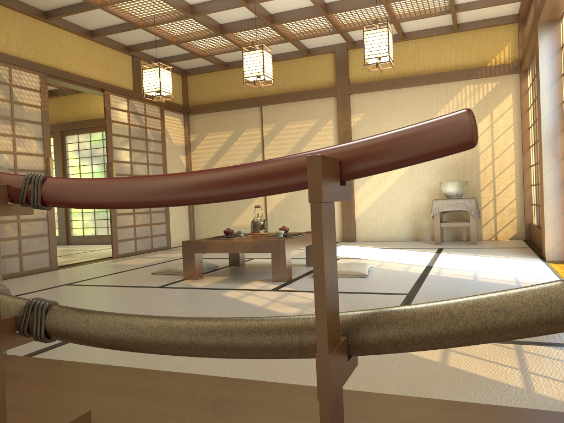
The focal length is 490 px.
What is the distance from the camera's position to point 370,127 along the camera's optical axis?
7.29 metres

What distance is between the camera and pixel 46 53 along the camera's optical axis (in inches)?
226

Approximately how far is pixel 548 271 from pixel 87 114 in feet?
27.0

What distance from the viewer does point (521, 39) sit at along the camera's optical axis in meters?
6.43

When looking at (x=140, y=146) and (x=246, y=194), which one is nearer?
(x=246, y=194)

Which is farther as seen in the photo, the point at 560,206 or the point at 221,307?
the point at 560,206

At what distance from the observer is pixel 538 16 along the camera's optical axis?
4.49 m

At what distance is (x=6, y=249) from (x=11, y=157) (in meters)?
0.97

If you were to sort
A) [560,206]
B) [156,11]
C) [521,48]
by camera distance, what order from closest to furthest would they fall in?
[560,206] < [156,11] < [521,48]

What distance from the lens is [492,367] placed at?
1.87m

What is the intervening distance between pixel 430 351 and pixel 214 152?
6.67m

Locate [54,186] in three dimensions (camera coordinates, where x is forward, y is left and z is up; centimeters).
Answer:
(94, 44, 5)

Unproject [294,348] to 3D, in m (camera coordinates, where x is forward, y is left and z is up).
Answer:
(0.77, -0.02, -0.22)

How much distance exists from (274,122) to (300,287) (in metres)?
4.60

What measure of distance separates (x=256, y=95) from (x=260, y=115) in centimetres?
33

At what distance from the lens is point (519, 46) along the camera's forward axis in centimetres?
645

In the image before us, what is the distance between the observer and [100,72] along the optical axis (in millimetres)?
6568

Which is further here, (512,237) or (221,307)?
(512,237)

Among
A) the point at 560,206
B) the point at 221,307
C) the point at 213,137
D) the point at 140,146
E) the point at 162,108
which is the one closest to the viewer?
the point at 221,307

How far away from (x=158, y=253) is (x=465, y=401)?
19.3 feet

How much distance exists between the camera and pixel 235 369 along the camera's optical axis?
1.97 metres

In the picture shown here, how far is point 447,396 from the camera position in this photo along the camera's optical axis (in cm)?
162

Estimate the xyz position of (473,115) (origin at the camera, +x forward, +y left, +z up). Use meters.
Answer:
(0.67, -0.26, 0.13)
